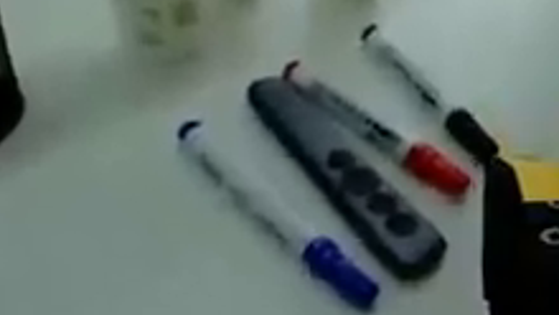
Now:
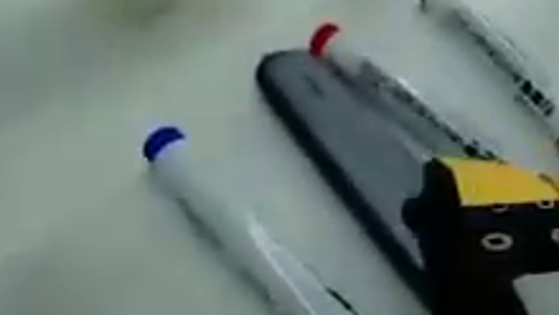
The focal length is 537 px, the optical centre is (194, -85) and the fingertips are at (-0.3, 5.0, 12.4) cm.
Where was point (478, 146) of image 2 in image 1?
[392, 131]
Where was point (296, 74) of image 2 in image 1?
[273, 92]
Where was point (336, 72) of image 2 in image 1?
[297, 89]
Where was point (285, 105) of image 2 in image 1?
[267, 110]
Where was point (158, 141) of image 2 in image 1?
[185, 129]
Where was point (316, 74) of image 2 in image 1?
[286, 92]
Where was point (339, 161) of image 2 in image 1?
[299, 141]
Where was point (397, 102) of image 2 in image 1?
[335, 105]
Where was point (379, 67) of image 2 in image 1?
[326, 85]
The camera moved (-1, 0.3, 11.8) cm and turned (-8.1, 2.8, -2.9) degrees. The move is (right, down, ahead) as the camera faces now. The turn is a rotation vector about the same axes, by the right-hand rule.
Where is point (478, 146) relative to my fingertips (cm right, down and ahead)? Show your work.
Same point in image 1: (392, 131)
Lens distortion: too large to triangulate
Depth ≈ 13.7 cm
Right of the camera ≈ 8.7 cm
Down from the camera ≈ 7.1 cm
Offset = (right, down, depth) − fingertips = (8.7, 7.1, 13.7) − (-0.3, 5.0, 12.4) = (9.0, 2.1, 1.3) cm
Between the fingers? no
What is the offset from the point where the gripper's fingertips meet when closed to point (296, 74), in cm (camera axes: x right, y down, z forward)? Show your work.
Same point in image 1: (273, 92)
Lens distortion: too large to triangulate
Depth ≈ 17.5 cm
Right of the camera ≈ 3.5 cm
Down from the camera ≈ 5.4 cm
Offset = (right, down, depth) − fingertips = (3.5, 5.4, 17.5) − (-0.3, 5.0, 12.4) = (3.8, 0.4, 5.1) cm
Between the fingers? no
